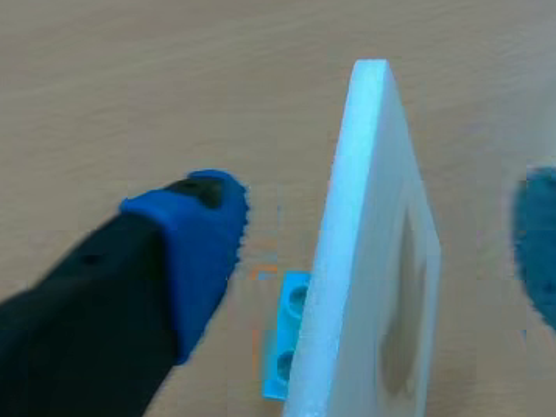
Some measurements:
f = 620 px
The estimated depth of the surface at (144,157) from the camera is 21.0 cm.
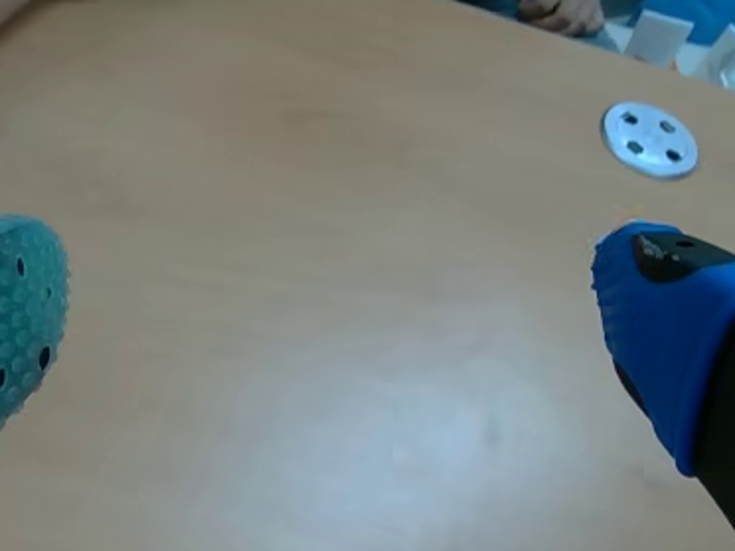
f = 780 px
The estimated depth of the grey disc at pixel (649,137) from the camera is 54.3 cm.
